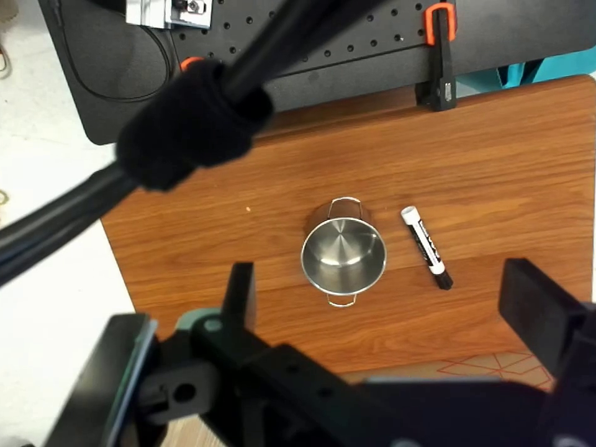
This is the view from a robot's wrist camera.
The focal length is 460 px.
Query: does the camera sit more than 360 mm from the spot at (215, 262)
Return JSON.
Result: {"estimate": true}
Query: Find the distance between the spot at (303, 329) and the camera. Answer in millimetres. No need to be exact. Return JSON.
Result: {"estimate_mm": 640}
Query: Straight-line distance, the spot at (346, 166) to the spot at (197, 36), in millimetres? No need to be exact. Return JSON.
Result: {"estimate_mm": 225}
